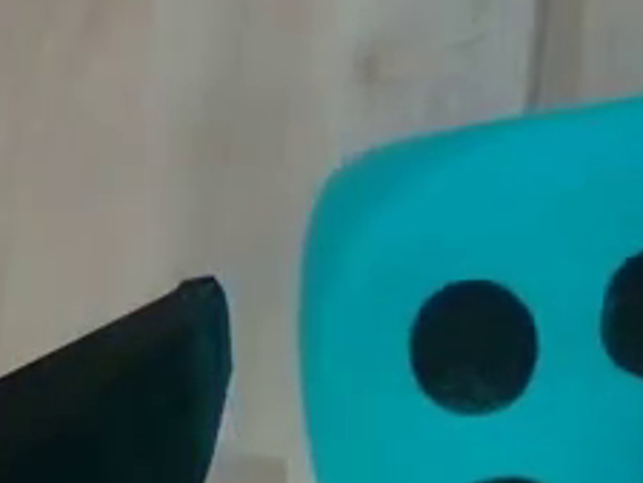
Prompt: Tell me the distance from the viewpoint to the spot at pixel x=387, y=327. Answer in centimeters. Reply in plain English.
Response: It's about 12.1 cm away.

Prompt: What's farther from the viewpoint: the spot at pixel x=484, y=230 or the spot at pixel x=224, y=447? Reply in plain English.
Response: The spot at pixel x=224, y=447 lies farther out.

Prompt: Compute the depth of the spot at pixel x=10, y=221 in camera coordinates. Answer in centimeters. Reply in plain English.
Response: About 23.5 cm.

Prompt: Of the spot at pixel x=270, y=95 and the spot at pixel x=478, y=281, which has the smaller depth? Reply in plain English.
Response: The spot at pixel x=478, y=281, by the look of it.

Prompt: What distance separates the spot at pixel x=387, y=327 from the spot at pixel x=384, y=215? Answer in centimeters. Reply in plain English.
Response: About 1.4 cm apart.

